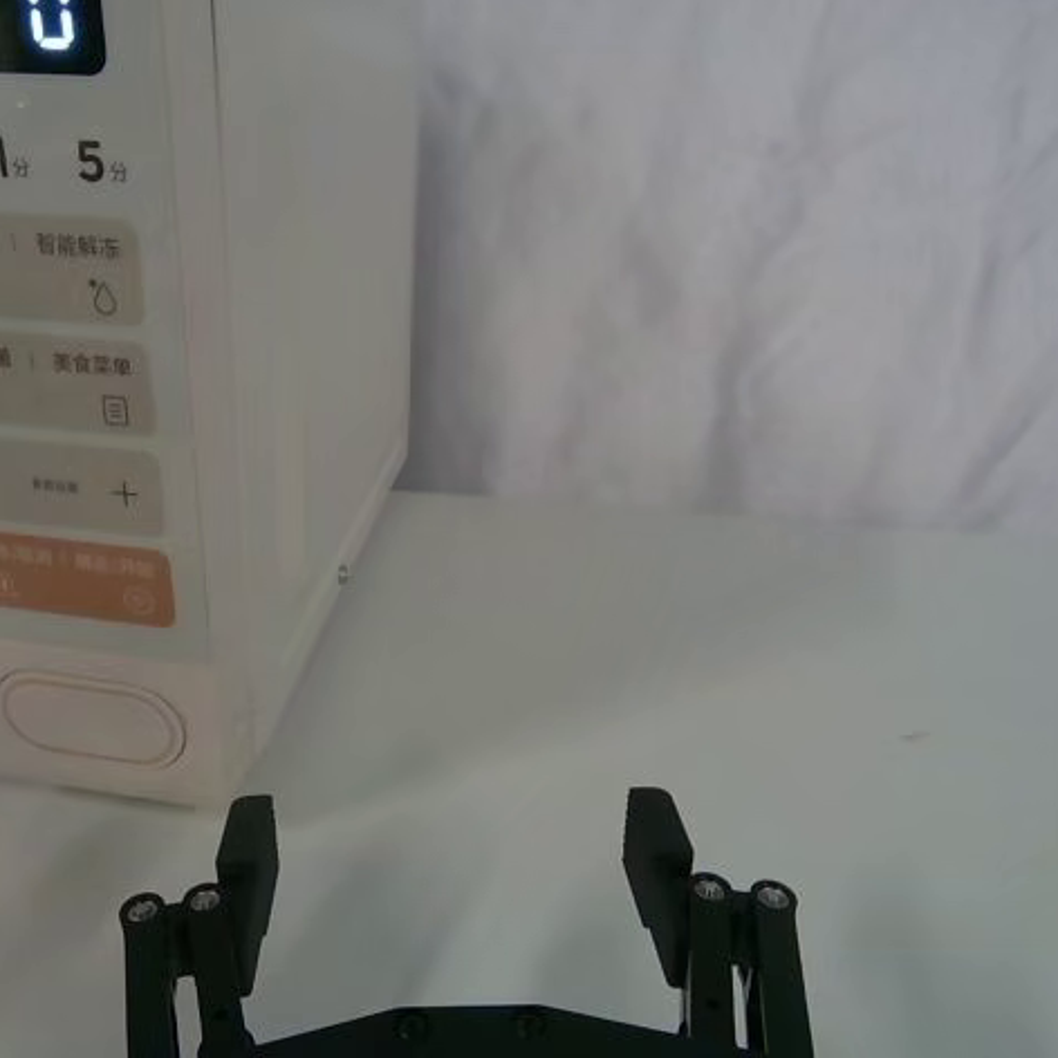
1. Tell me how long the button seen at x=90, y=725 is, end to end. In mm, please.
~56 mm
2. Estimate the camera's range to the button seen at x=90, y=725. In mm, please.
~251 mm
